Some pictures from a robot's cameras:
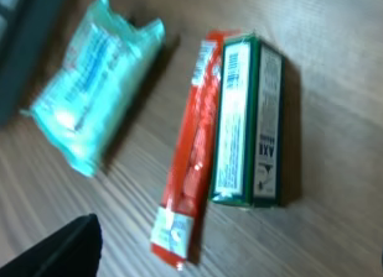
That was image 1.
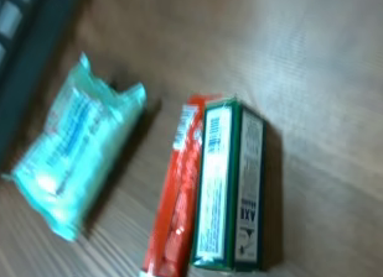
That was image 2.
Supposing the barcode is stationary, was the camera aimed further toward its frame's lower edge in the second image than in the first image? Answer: no
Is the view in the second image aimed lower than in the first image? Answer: no
